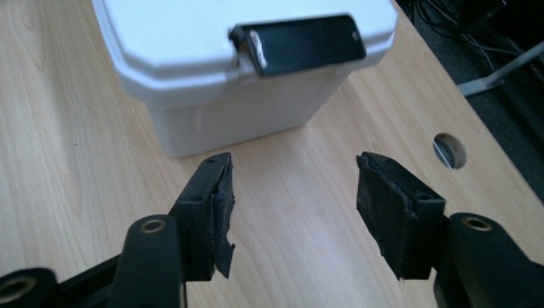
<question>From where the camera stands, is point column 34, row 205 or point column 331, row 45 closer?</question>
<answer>point column 331, row 45</answer>
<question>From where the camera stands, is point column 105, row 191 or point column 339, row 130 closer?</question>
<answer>point column 105, row 191</answer>
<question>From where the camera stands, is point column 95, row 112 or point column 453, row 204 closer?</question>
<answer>point column 95, row 112</answer>
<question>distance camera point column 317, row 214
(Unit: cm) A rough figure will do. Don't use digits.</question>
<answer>twenty-seven centimetres</answer>
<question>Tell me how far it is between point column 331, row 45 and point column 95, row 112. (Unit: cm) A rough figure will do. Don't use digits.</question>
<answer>twenty-two centimetres</answer>
